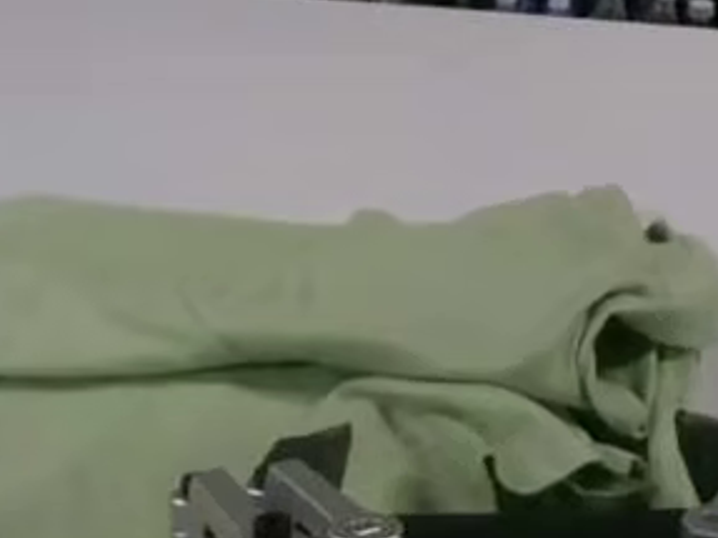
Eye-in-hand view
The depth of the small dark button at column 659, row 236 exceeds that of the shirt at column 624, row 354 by 0.04 m.
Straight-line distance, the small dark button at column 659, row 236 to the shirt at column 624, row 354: 0.07 m.
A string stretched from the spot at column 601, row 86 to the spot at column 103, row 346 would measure 0.31 m.
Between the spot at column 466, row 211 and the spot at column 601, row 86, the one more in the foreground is the spot at column 466, row 211.
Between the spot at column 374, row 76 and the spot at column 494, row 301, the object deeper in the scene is the spot at column 374, row 76.
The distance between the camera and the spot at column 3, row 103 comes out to 0.48 m.
